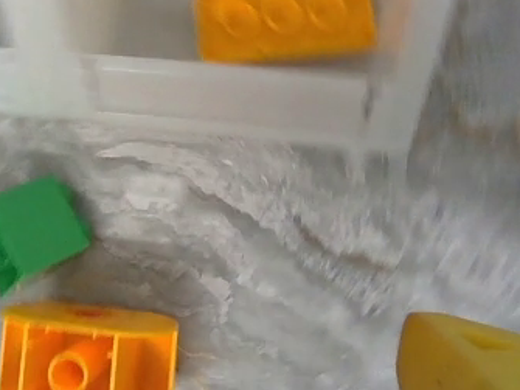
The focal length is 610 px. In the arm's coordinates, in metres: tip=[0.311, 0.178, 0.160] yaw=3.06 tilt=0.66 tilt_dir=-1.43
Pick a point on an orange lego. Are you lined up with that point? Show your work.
Orange lego: at (79, 365)
Where the gripper would land if lowered straight down: (249, 283)
Error right in the image ≈ -0.053 m
Error up in the image ≈ -0.023 m
Image right, in the arm's axes = (cos(yaw), sin(yaw)) = (cos(3.06), sin(3.06)) = (-0.997, 0.082)
Image up, in the arm's axes = (-sin(yaw), cos(yaw)) = (-0.082, -0.997)
Move = error right × image right + error up × image up = -0.053 × (-0.997, 0.082) + (-0.023) × (-0.082, -0.997) = (0.055, 0.019) m
New position = tip + move = (0.311, 0.178) + (0.055, 0.019) = (0.366, 0.197) m
Length of the move = √(0.055² + 0.019²) = 0.058 m
Lined up (within 0.02 m)? 0.058 ≥ 0.02, so no
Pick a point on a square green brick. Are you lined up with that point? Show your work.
Square green brick: at (25, 229)
Where the gripper would land if lowered straight down: (249, 283)
Error right in the image ≈ -0.078 m
Error up in the image ≈ 0.021 m
Image right, in the arm's axes = (cos(yaw), sin(yaw)) = (cos(3.06), sin(3.06)) = (-0.997, 0.082)
Image up, in the arm's axes = (-sin(yaw), cos(yaw)) = (-0.082, -0.997)
Move = error right × image right + error up × image up = -0.078 × (-0.997, 0.082) + 0.021 × (-0.082, -0.997) = (0.076, -0.027) m
New position = tip + move = (0.311, 0.178) + (0.076, -0.027) = (0.387, 0.151) m
Length of the move = √(0.076² + (-0.027)²) = 0.081 m
Lined up (within 0.02 m)? 0.081 ≥ 0.02, so no
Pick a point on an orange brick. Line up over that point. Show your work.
Orange brick: at (311, 14)
Where the gripper would land if lowered straight down: (249, 283)
Error right in the image ≈ 0.027 m
Error up in the image ≈ 0.097 m
Image right, in the arm's axes = (cos(yaw), sin(yaw)) = (cos(3.06), sin(3.06)) = (-0.997, 0.082)
Image up, in the arm's axes = (-sin(yaw), cos(yaw)) = (-0.082, -0.997)
Move = error right × image right + error up × image up = 0.027 × (-0.997, 0.082) + 0.097 × (-0.082, -0.997) = (-0.035, -0.094) m
New position = tip + move = (0.311, 0.178) + (-0.035, -0.094) = (0.276, 0.084) m
Length of the move = √((-0.035)² + (-0.094)²) = 0.100 m
Already lined up (within 0.02 m)? 0.100 ≥ 0.02, so no
